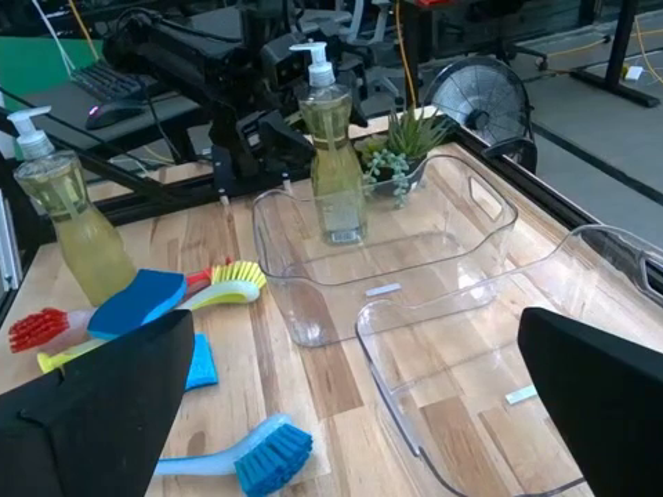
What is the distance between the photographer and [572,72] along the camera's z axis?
3.208 m

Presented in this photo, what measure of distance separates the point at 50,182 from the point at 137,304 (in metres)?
0.156

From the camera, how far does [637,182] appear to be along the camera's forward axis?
2.072m

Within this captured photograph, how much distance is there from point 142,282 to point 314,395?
25.8 cm

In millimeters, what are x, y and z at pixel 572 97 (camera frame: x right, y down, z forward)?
(1574, -989, 2940)

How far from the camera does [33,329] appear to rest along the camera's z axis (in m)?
0.480

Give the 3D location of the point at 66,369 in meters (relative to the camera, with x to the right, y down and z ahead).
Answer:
(-0.044, 0.020, 0.073)

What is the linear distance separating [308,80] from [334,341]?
29.7 cm

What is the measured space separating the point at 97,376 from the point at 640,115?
322.2 centimetres

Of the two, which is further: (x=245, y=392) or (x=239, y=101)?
(x=239, y=101)

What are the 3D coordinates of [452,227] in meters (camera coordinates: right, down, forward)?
(0.160, -0.029, 0.598)

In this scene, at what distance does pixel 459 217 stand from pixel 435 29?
3.441 meters

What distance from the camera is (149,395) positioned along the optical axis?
0.083 metres

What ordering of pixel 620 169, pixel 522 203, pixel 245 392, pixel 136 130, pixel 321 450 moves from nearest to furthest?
pixel 321 450, pixel 245 392, pixel 522 203, pixel 136 130, pixel 620 169

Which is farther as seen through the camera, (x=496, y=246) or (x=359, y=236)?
(x=359, y=236)

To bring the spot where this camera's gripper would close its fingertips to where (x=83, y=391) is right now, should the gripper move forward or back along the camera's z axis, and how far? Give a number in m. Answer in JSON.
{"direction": "back", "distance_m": 0.044}

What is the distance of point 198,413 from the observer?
0.419 m

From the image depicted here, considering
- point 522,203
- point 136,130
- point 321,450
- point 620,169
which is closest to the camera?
point 321,450

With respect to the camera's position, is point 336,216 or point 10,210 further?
point 10,210

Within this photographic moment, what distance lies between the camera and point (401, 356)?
442 millimetres

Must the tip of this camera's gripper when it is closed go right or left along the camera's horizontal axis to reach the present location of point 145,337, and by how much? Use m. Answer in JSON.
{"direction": "left", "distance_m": 0.045}

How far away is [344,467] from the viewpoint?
14.26 inches

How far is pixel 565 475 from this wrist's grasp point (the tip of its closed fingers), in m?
0.319

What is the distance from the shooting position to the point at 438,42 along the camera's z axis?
3580 millimetres

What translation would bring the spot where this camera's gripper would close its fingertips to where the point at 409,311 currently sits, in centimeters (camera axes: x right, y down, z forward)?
(7.6, 4.9, 37.6)

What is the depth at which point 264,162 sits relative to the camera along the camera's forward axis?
74.3cm

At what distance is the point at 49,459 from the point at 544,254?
0.557 meters
